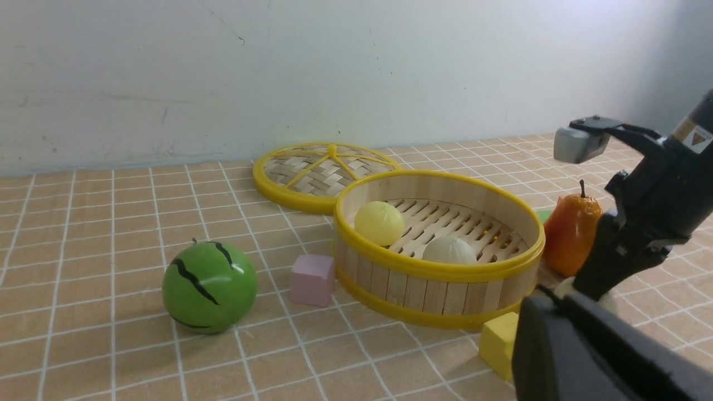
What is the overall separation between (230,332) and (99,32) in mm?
445

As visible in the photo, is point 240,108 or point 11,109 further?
point 240,108

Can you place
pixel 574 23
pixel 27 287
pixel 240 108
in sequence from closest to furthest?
pixel 27 287 < pixel 240 108 < pixel 574 23

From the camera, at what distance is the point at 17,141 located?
2.175 feet

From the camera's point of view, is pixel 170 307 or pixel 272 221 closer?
pixel 170 307

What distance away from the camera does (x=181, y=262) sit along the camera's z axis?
1.357 ft

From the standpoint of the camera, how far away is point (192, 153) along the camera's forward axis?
0.76 metres

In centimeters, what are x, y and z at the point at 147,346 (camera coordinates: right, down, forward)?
(-17.6, 11.6, 41.9)

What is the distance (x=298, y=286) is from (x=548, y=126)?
2.459 ft

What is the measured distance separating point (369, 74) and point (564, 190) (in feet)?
1.18

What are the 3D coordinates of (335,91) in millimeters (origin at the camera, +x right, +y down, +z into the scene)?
(-38, -186, 808)

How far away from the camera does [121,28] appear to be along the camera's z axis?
2.132ft

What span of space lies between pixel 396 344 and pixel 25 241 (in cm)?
40.9

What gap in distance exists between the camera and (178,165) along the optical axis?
756 millimetres

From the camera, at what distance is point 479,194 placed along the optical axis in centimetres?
61.4

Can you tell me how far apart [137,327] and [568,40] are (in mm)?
883

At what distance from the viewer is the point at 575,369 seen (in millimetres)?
87

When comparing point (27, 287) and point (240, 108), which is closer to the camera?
point (27, 287)

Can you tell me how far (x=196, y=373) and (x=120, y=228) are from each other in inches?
10.21

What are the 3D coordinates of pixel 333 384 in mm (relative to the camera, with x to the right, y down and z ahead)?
(-20, 140, 399)

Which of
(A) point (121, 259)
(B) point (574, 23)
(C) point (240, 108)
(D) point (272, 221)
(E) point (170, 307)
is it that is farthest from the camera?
(B) point (574, 23)

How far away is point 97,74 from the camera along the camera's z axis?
26.17 inches

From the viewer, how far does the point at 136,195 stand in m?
0.66
